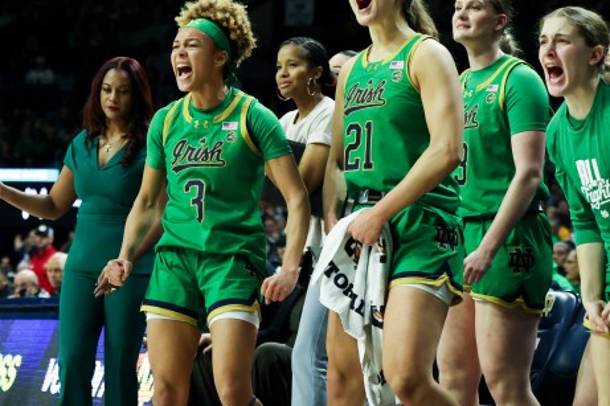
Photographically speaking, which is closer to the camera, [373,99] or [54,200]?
[373,99]

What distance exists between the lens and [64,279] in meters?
5.08

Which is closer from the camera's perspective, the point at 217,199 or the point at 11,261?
the point at 217,199

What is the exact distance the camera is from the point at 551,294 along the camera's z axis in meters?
5.70

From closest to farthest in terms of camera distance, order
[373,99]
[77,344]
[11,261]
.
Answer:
[373,99] → [77,344] → [11,261]

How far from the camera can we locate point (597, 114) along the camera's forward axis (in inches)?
157

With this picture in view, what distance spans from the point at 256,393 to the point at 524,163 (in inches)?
76.0

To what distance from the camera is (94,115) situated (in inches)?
208

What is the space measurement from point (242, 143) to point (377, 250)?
2.88 ft

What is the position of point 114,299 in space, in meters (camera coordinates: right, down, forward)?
(-0.74, 0.38, 4.96)

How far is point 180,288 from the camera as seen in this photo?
4375 mm

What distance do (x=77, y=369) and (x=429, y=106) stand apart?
1.96 meters

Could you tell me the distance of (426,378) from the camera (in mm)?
3696

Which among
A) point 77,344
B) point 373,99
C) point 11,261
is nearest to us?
point 373,99

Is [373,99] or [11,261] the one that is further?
[11,261]

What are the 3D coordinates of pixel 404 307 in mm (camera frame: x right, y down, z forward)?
(293, 309, 3732)

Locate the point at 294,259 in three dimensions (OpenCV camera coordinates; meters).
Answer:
(-0.04, 0.19, 4.27)

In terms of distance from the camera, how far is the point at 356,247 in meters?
3.86

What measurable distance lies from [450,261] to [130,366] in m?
1.68

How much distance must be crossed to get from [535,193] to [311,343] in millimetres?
1013

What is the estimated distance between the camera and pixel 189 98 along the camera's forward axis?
15.3 ft

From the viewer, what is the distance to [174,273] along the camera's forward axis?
442 centimetres

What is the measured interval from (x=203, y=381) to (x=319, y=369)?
1.08 metres
